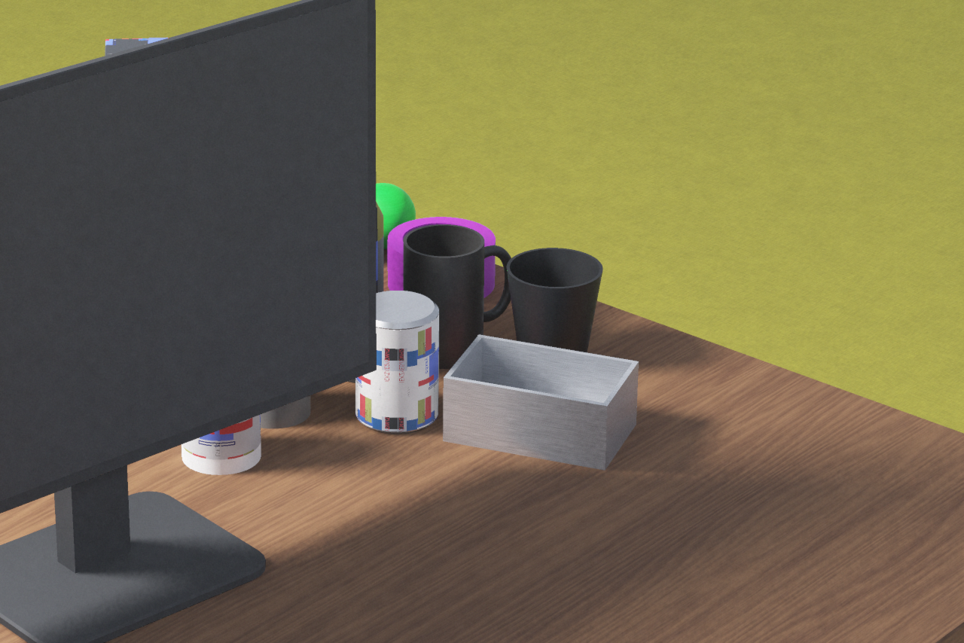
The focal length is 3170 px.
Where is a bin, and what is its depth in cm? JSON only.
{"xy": [540, 401], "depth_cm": 274.9}
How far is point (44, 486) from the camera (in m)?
2.500
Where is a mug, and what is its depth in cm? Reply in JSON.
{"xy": [453, 282], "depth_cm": 289.0}
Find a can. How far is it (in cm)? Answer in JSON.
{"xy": [402, 366], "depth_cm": 277.6}
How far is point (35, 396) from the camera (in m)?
2.461
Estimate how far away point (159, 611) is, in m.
2.517
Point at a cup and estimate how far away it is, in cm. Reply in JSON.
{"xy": [554, 297], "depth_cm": 287.4}
